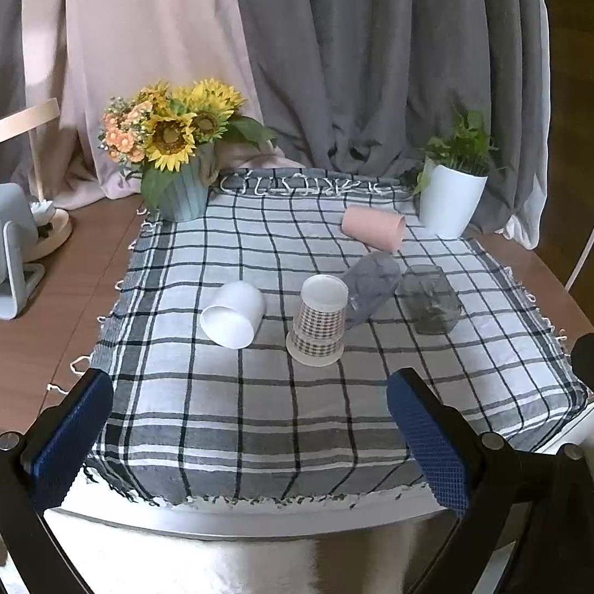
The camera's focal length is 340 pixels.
- Turned upside down by a half turn, would the image show the checked cloth @ (204,420) in its left half? Format: JSON
- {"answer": "no"}
- If the checked cloth @ (204,420) swapped spots with whatever lies at the centre of the frame, would the checked cloth @ (204,420) head left or right? Format: JSON
- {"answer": "right"}
